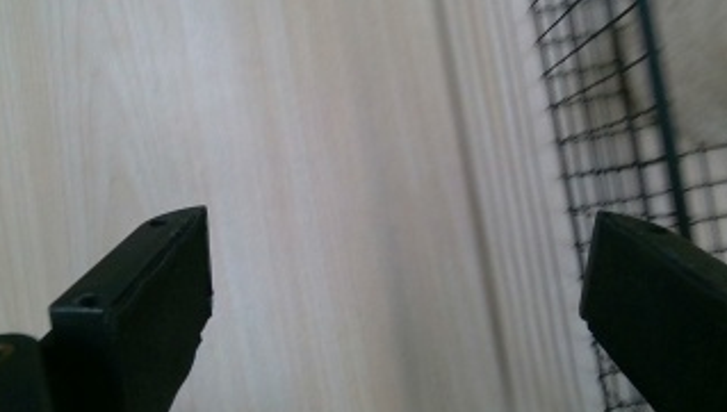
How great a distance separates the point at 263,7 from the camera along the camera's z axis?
0.641 feet

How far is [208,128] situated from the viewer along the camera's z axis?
0.643ft

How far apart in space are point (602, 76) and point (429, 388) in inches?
5.49

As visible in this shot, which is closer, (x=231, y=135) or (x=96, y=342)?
(x=96, y=342)

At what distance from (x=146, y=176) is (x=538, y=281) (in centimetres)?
16.1

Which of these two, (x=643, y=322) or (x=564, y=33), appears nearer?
(x=643, y=322)

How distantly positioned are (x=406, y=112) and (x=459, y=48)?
0.03 metres

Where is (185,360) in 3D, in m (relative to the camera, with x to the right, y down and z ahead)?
(-0.031, 0.027, 0.086)

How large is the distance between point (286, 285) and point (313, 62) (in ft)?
0.29

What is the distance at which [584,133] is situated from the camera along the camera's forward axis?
193mm

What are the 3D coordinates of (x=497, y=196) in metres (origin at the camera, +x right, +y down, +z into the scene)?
(0.052, -0.004, 0.195)

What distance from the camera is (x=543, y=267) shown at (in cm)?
19.5

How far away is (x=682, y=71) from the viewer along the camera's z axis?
16.3 cm

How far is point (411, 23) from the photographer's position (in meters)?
0.20

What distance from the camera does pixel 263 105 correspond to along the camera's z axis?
0.20 metres

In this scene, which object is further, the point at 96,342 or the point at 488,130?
the point at 488,130

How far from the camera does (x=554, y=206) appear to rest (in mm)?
195
